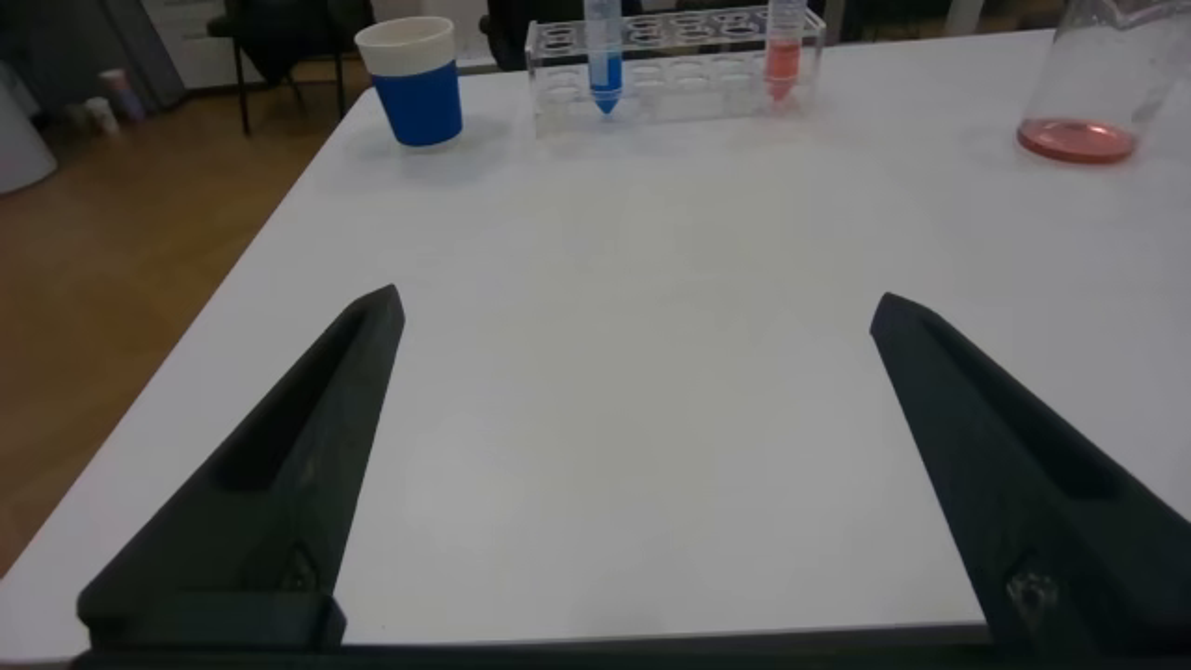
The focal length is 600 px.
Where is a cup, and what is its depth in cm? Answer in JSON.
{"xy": [406, 45], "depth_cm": 44.3}
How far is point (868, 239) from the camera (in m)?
0.375
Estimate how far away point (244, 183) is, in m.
2.114
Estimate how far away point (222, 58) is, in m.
2.741
